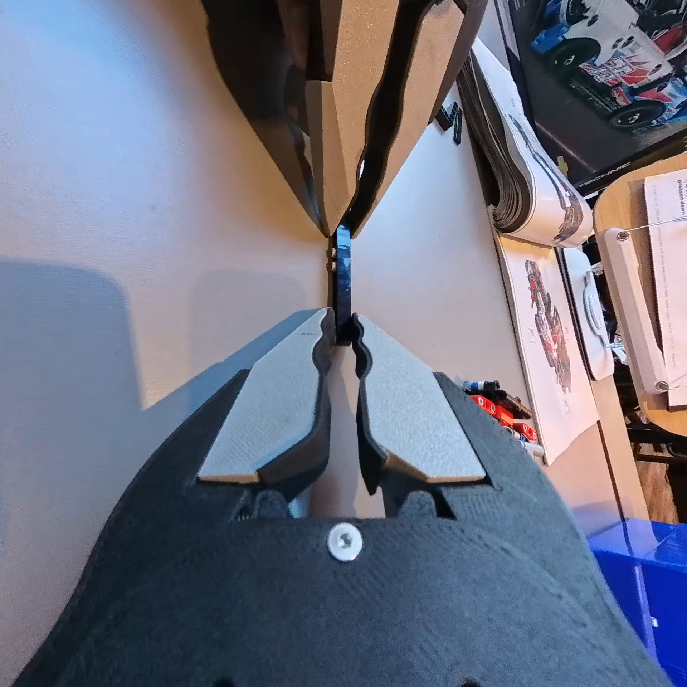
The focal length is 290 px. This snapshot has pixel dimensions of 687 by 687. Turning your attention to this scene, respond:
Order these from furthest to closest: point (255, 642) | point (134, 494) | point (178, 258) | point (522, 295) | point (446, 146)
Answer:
point (522, 295) > point (446, 146) > point (178, 258) > point (134, 494) > point (255, 642)

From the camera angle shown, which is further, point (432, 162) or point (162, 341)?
point (432, 162)

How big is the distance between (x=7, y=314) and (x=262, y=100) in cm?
14.7

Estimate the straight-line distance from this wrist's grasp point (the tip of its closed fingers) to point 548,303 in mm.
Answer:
323

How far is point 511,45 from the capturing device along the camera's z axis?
0.48 m

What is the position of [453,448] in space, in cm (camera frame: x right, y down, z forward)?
(2.7, 2.6, 7.1)

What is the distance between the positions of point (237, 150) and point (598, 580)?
18.3 centimetres

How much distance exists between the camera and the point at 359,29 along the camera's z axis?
0.10 m

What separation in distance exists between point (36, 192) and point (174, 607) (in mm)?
121

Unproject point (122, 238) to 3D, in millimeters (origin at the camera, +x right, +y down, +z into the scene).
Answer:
(-78, -37, 102)

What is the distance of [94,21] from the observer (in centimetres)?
10.8

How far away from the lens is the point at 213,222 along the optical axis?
0.405ft

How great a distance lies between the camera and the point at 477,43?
0.37 metres

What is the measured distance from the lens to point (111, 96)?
0.353 ft

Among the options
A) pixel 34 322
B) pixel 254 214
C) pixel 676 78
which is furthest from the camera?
pixel 676 78

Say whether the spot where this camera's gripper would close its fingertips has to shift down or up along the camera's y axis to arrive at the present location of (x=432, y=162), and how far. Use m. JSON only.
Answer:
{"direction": "up", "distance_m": 0.143}

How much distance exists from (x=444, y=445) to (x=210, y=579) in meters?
0.05

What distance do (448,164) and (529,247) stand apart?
0.16m

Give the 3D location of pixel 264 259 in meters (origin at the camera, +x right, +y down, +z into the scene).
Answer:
(-0.037, -0.040, 0.135)

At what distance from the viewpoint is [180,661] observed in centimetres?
3.8

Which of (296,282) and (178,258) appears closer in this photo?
(178,258)

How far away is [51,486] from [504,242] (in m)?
0.37

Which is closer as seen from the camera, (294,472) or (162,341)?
(294,472)

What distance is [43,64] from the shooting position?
0.317 ft

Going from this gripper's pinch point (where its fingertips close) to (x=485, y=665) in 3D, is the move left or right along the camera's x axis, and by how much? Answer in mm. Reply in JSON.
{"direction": "right", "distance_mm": 19}

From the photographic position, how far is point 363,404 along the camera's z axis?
3.30 inches

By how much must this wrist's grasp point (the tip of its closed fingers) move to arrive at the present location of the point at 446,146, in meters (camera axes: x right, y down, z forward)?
(0.097, -0.172, 0.118)
